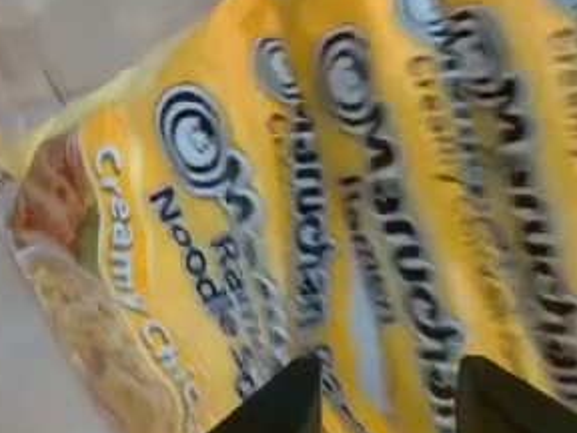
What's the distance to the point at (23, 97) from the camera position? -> The camera is separated from the point at (23, 97) by 22.3 centimeters.
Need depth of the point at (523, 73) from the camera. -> As far as I can tell, the point at (523, 73) is 12.7 centimeters from the camera.
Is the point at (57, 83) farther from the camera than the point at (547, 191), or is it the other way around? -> Of the two, the point at (57, 83) and the point at (547, 191), the farther is the point at (57, 83).
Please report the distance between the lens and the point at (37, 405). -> The distance between the lens and the point at (37, 405) is 22.3 centimeters.
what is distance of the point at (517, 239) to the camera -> The distance between the lens and the point at (517, 239) is 13.3 centimeters.
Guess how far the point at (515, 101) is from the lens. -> Relative to the camera, the point at (515, 101) sits at a depth of 12.9 centimeters.
